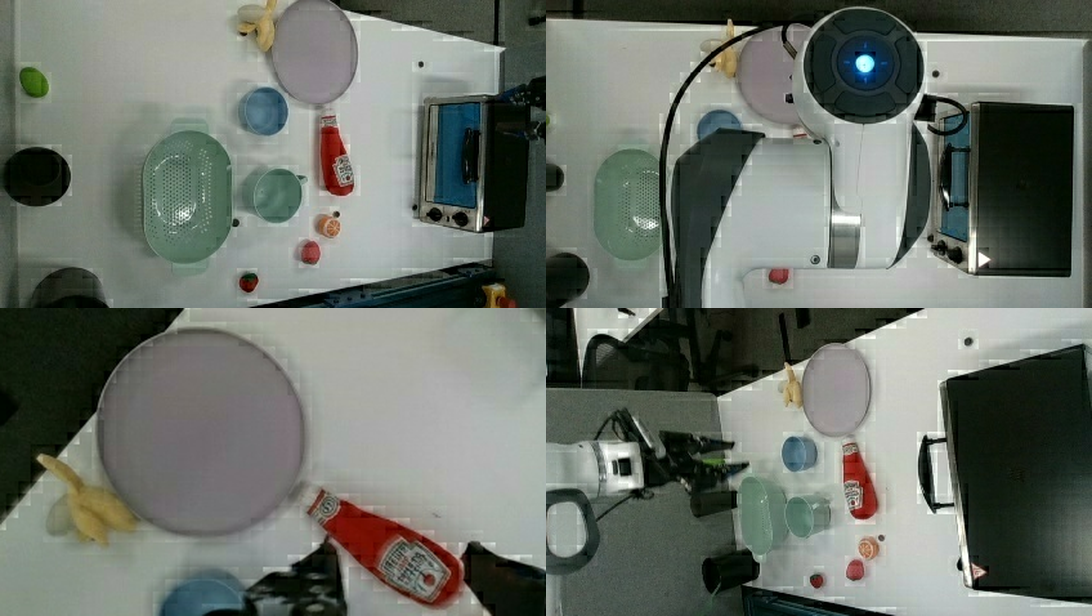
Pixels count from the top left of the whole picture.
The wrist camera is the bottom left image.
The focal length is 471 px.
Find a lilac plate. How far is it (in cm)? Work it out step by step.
Location: (201, 429)
Endpoints: (201, 328), (201, 535)
Size in pixels = 535 − 328 = 207 px
True size ≈ 24.0 cm
Distance = focal length × true size / size in pixels = 471 × 24.0 / 207 = 54.6 cm
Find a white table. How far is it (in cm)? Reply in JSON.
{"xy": [456, 412], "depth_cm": 59.0}
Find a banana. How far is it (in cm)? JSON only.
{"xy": [87, 507], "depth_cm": 53.5}
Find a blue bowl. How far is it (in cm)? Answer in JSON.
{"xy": [196, 602], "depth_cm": 54.8}
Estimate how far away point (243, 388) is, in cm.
56.0
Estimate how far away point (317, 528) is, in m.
0.578
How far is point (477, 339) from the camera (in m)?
0.594
